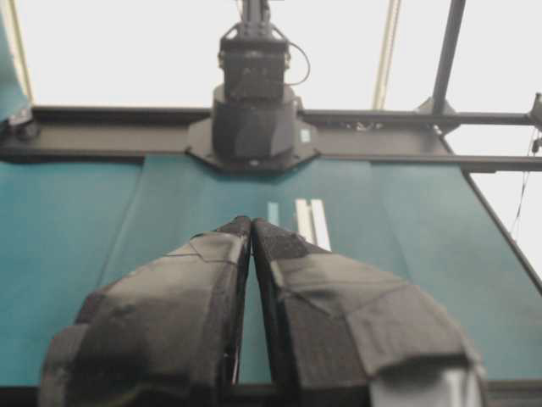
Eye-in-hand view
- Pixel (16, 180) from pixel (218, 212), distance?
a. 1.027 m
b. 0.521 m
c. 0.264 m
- c
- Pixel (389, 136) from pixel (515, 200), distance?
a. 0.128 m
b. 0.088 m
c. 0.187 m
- c
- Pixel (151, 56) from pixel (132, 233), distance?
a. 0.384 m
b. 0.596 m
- b
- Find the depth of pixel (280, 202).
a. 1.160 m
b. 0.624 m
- b
